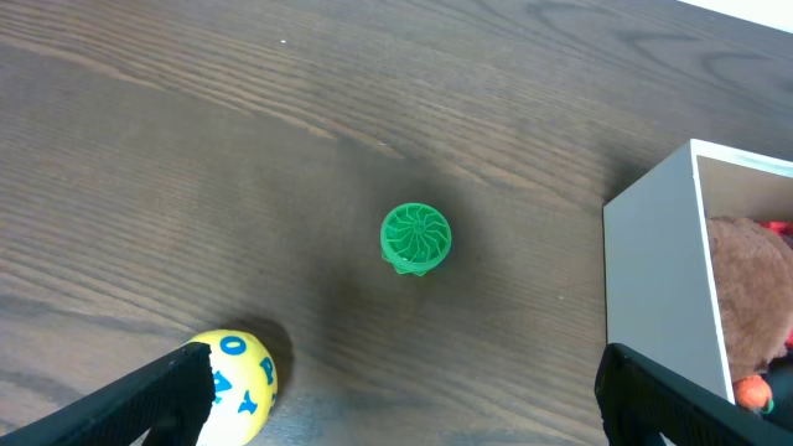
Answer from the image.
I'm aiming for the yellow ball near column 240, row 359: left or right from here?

Left.

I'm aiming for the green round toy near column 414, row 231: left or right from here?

Right.

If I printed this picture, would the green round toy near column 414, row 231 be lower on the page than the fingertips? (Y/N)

N.

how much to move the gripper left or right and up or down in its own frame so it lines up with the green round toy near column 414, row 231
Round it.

1 cm to the right and 6 cm down.

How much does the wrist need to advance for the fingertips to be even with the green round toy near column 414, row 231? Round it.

19 cm.

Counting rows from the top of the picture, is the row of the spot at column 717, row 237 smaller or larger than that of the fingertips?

Smaller.

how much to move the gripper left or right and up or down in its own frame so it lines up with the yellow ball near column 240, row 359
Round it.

8 cm to the left and 9 cm down.

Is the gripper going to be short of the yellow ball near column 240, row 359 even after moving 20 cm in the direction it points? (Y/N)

N.

